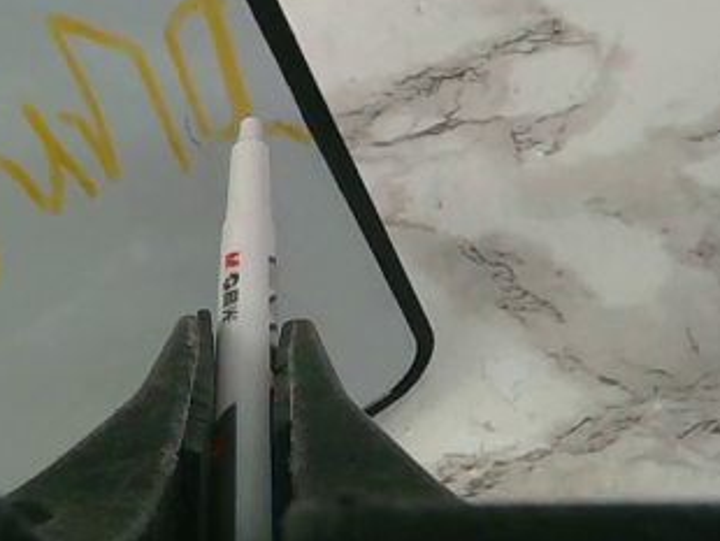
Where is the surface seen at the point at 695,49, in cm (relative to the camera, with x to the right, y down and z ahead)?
(12.3, -8.1, 33.9)

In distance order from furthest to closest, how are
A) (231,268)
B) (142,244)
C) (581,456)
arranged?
(581,456) > (142,244) > (231,268)

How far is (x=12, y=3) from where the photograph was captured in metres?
0.155

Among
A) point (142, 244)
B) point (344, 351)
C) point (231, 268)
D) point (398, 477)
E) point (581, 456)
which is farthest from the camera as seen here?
point (581, 456)

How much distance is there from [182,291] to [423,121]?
5.90 inches

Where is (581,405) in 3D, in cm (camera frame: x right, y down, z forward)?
(7.1, 4.3, 30.2)

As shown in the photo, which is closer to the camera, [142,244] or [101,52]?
[101,52]

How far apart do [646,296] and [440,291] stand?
0.068 metres

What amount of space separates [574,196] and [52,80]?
20.6 cm

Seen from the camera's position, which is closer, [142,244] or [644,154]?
[142,244]

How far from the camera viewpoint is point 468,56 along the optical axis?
0.346 metres

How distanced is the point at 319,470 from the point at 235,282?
66mm

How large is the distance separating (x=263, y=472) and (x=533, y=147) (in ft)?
0.794

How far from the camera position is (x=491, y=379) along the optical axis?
30.8 cm

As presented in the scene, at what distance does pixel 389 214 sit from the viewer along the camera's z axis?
328 millimetres

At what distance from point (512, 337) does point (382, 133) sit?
89 mm

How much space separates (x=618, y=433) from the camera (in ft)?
0.981

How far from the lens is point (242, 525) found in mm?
108

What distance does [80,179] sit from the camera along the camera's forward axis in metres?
0.185

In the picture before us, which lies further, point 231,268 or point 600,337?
point 600,337

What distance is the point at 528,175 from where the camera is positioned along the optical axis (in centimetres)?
32.9

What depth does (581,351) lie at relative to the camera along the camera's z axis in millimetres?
308

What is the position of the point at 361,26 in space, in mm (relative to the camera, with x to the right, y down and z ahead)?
(0, -96, 354)
